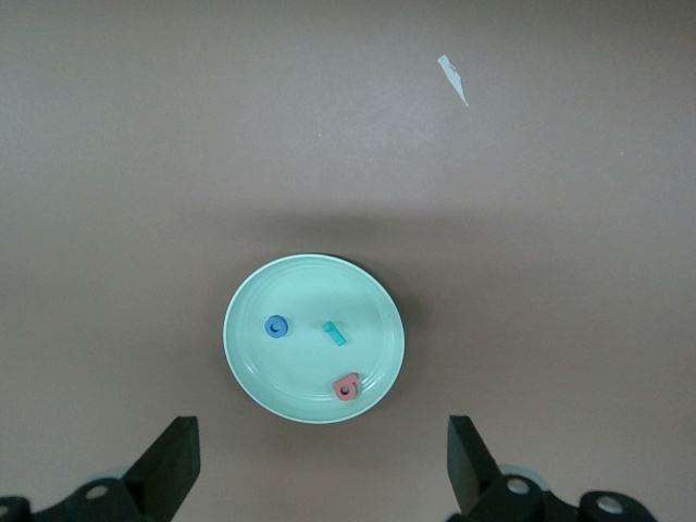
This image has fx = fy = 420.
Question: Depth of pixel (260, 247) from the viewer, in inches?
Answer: About 18.3 in.

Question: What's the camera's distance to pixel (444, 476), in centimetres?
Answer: About 51.7 cm.

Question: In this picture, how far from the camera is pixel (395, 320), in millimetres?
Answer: About 453 mm.

